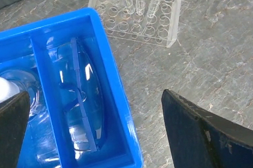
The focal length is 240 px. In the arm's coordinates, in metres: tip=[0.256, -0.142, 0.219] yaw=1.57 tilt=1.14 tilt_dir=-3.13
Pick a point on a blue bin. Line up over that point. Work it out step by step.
Blue bin: at (114, 78)
Spot straight below the gripper: (102, 116)
Offset right in the image: about 0.017 m
Offset up in the image: about 0.038 m
Image right, in the arm's axes = (cos(yaw), sin(yaw)) = (cos(1.57), sin(1.57)) = (0.001, 1.000)
Image up, in the arm's axes = (-sin(yaw), cos(yaw)) = (-1.000, 0.001)
Move = offset right * image right + offset up * image up = 0.017 * (0.001, 1.000) + 0.038 * (-1.000, 0.001) = (-0.038, 0.017) m
Goal = tip + move = (0.256, -0.142) + (-0.038, 0.017) = (0.218, -0.125) m
Distance to move = sqrt((-0.038)^2 + 0.017^2) = 0.042 m
Lined up to begin with (within 0.02 m)? 0.042 >= 0.02, so no
